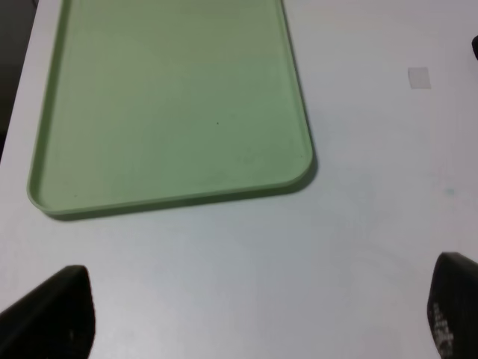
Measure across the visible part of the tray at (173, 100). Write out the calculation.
Physical span ≈ 25.7 cm
Edges: (42, 108), (302, 108)
Span in the image = 302 - 42 = 260 px
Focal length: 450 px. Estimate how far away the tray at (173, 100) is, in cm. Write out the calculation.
Depth = focal length * physical span / span in the image = 450 * 25.7 / 260 = 44.5 cm
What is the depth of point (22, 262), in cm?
38.3
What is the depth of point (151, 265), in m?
0.373
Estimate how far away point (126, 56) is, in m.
0.489
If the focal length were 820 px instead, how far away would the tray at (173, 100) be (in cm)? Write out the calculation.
Depth = focal length * physical span / span in the image = 820 * 25.7 / 260 = 81.1 cm
